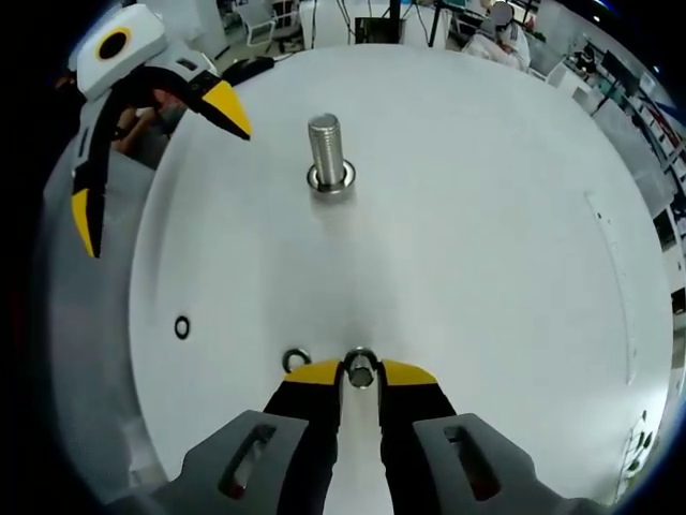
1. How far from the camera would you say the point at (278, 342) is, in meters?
0.135 meters, roughly.
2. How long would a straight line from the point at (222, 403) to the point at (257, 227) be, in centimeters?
approx 13.6 centimeters
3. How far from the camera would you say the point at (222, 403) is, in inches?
Maybe 4.7 inches.
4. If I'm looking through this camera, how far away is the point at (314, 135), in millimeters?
114 millimeters or so.
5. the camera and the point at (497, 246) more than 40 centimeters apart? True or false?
False.
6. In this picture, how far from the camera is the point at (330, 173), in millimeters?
I'd say 143 millimeters.
